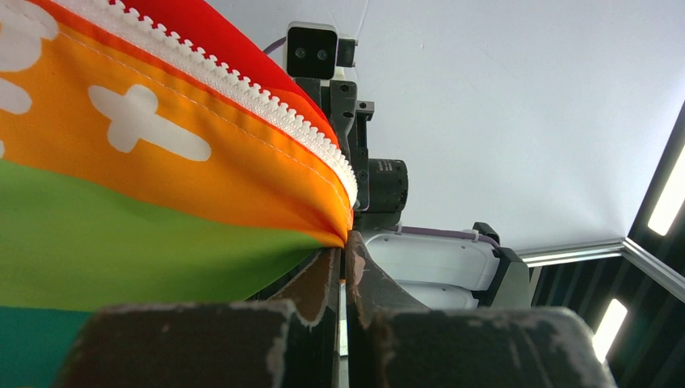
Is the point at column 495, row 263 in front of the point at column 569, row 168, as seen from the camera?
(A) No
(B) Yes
B
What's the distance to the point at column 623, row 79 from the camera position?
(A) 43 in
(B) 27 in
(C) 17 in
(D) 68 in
B
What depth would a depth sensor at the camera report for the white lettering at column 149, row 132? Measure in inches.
4 in.
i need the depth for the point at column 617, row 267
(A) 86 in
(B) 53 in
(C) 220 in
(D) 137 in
A
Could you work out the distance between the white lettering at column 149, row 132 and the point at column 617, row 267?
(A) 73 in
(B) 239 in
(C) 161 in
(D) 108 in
D
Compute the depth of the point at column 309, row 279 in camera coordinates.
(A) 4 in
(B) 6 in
A
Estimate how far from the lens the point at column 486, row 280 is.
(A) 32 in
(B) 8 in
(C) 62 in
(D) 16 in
D
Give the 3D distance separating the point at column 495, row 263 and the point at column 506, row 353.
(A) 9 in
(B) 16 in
B
